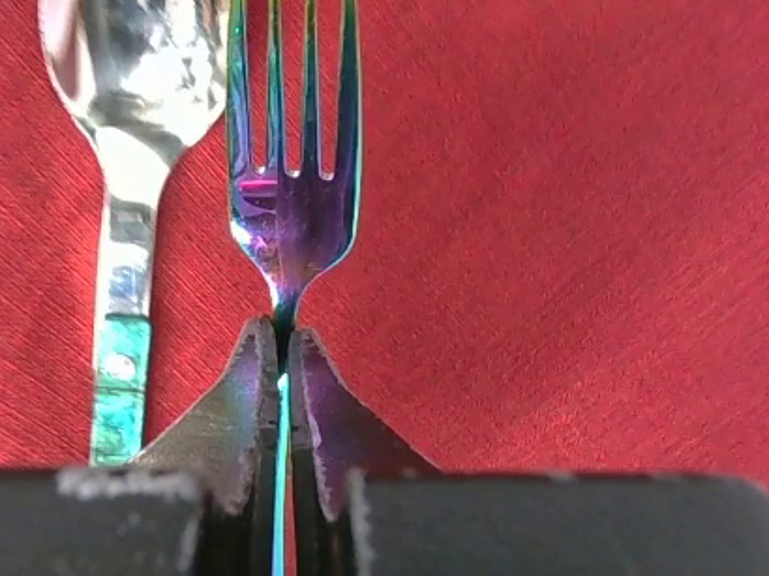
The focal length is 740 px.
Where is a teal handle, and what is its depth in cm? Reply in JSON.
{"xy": [124, 334], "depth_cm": 17.3}
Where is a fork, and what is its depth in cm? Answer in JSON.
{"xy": [295, 218], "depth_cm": 13.3}
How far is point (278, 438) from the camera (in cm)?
9.0
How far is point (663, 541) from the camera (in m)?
0.032
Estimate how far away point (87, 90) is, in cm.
15.3
